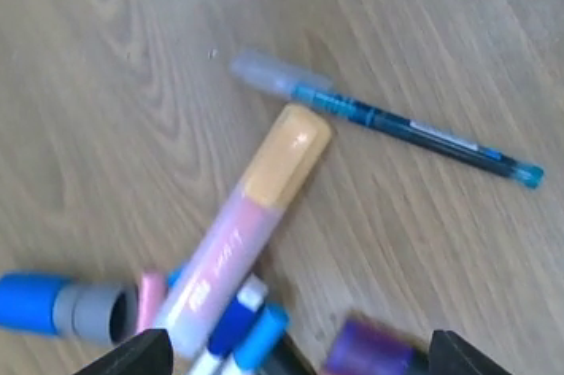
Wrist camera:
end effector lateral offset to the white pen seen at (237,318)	left 3.1 centimeters
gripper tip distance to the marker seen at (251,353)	12.4 centimeters
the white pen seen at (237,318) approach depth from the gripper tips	7.1 centimeters
